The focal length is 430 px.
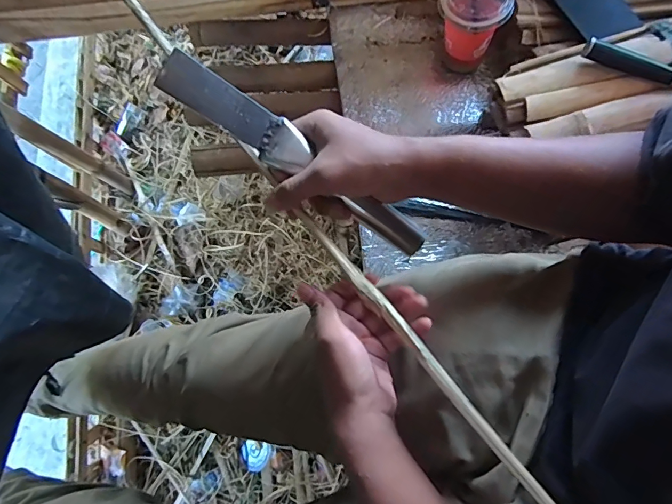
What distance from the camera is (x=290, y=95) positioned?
678 mm

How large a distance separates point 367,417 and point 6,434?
49.1cm

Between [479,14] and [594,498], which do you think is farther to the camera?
[479,14]

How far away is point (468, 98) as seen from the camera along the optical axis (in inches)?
25.21

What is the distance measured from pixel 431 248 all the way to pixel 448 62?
0.970 ft

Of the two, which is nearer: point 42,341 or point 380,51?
point 42,341

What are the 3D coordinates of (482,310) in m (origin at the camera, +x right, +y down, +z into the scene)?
(0.138, 0.055, 0.398)

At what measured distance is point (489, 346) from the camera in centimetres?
37.8

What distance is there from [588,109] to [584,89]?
25 mm

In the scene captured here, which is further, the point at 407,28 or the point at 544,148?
the point at 407,28

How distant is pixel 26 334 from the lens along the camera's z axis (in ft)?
1.52

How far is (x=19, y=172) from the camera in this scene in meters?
0.46

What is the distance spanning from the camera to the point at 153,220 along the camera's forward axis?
44.39 inches

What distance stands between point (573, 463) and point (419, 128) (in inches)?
18.79

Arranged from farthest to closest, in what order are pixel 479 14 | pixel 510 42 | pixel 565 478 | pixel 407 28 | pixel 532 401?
1. pixel 407 28
2. pixel 510 42
3. pixel 479 14
4. pixel 532 401
5. pixel 565 478

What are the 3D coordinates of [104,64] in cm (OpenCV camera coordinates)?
(-66.7, -53.8, 126.8)

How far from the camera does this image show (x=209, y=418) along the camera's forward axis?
49.2 centimetres

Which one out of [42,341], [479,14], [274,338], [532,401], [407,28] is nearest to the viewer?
[532,401]

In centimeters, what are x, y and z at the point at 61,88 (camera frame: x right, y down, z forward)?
(-86.8, -51.3, 138.6)

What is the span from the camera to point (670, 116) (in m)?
0.34

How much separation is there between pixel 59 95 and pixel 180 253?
0.75 m

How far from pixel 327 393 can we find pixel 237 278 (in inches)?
31.62

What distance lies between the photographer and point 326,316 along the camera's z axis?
351 millimetres
